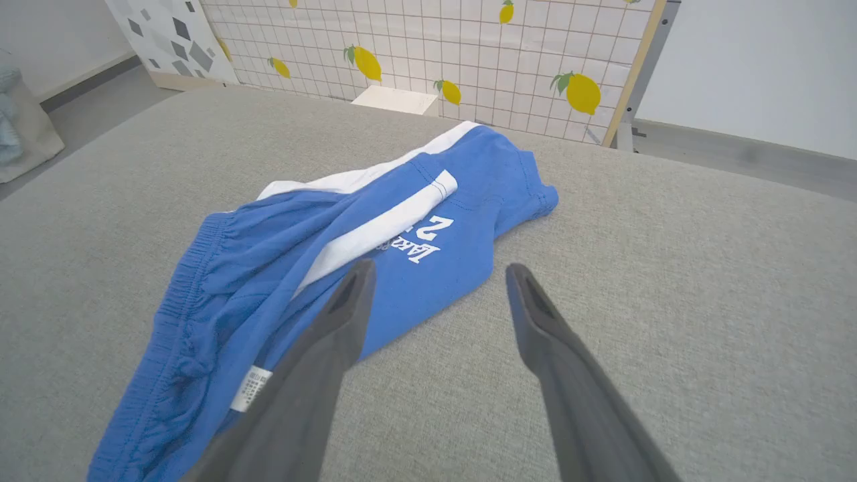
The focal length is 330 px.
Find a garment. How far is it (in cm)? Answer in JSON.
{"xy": [415, 213], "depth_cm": 26.2}
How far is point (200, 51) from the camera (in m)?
1.138
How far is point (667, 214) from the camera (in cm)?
29.5
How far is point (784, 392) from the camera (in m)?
0.195
